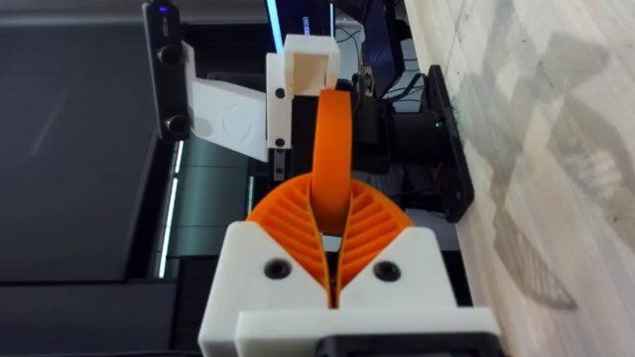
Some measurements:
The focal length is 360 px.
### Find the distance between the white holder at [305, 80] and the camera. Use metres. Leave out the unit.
0.224

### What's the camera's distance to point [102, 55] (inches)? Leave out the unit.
121.7

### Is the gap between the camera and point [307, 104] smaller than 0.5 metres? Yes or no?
yes

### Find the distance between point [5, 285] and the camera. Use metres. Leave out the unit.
2.142

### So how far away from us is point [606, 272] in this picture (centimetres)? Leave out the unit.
19.7

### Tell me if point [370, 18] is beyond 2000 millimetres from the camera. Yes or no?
no

